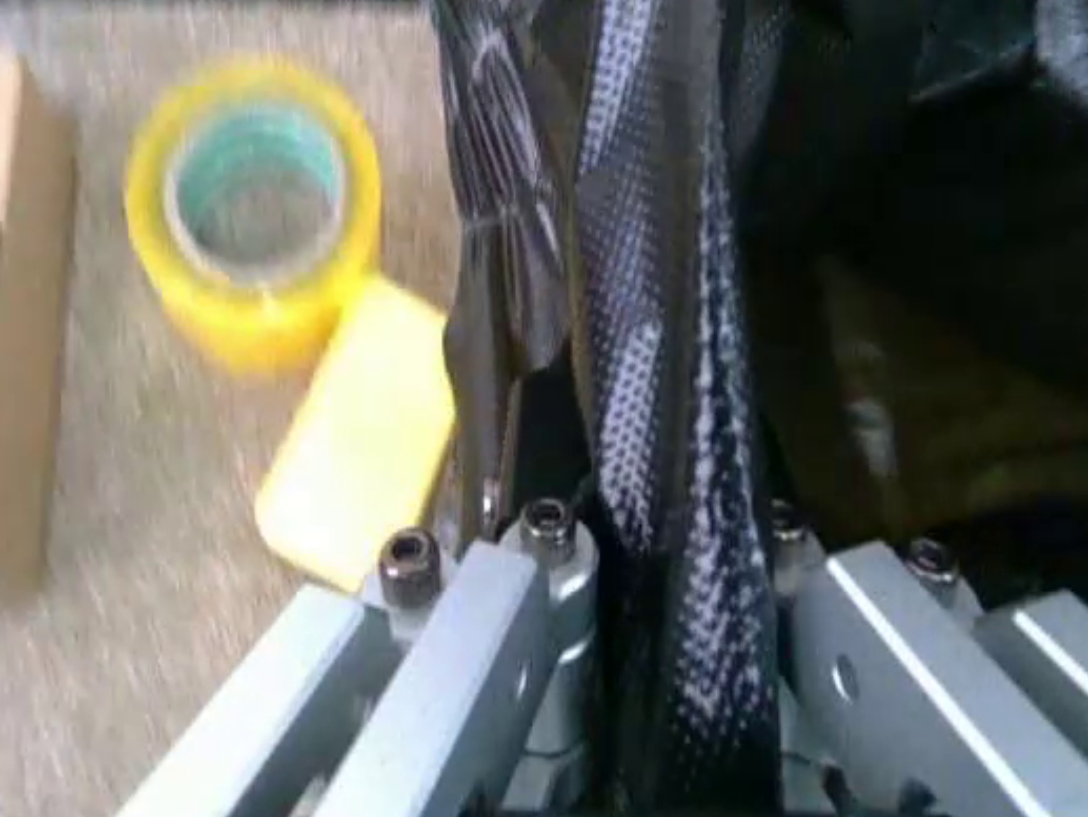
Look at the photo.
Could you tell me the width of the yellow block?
Approximately 71 mm
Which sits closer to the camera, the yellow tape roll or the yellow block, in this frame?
The yellow block
